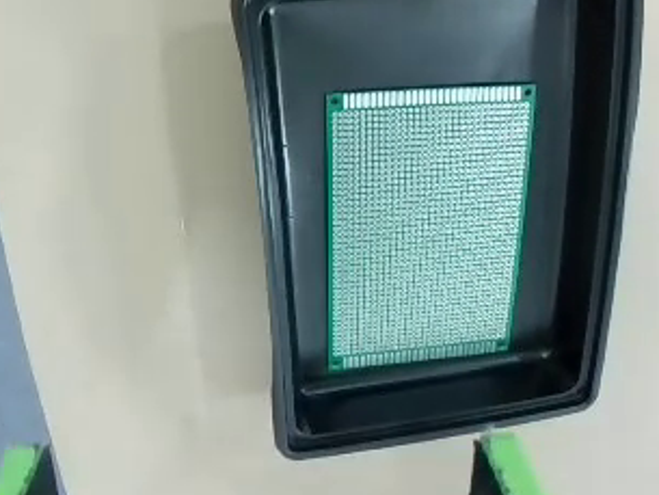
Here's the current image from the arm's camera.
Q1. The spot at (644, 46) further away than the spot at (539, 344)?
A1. no

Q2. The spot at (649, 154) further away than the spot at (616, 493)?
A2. no

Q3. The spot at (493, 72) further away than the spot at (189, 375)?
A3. no

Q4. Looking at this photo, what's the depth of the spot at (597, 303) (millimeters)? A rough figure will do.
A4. around 305 mm

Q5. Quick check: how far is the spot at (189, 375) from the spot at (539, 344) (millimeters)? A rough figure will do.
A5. around 154 mm

